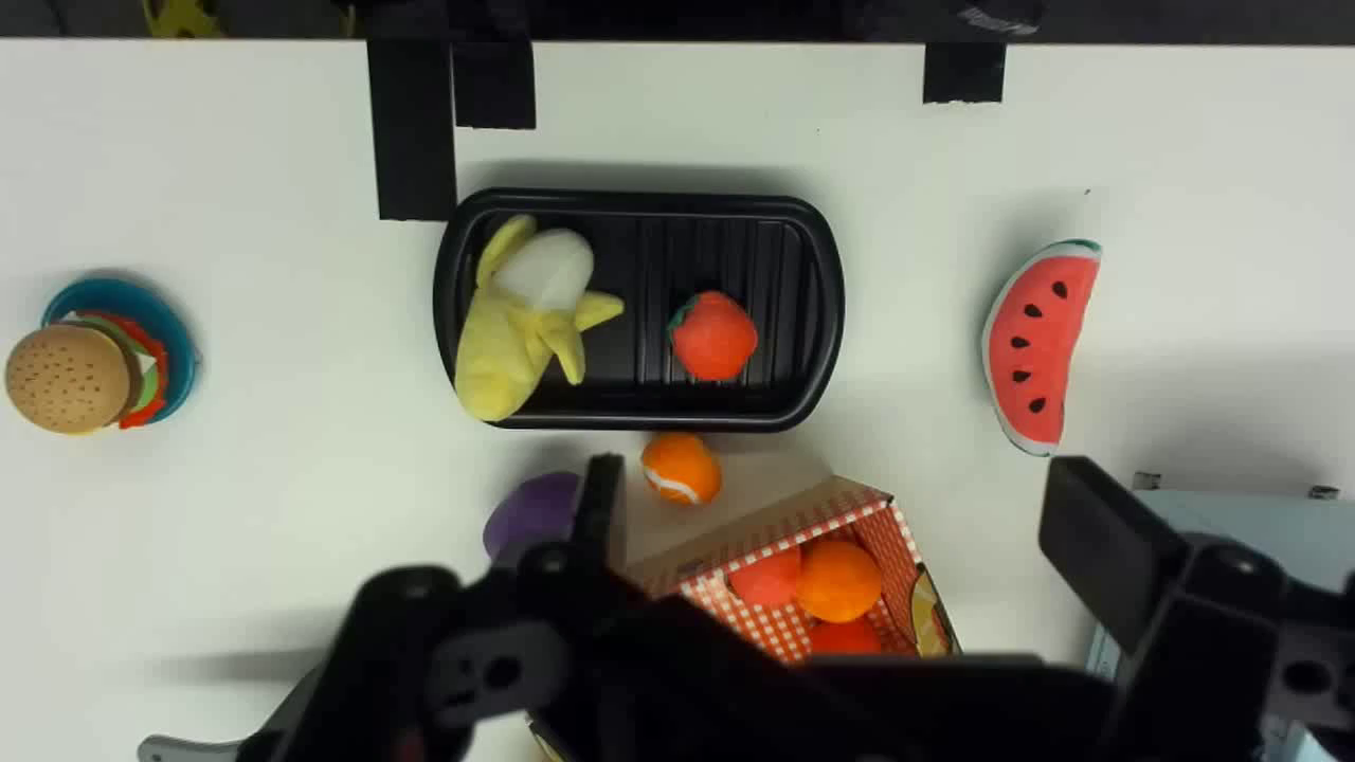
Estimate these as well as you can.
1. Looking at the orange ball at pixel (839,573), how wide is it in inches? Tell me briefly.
The orange ball at pixel (839,573) measures 2.1 inches across.
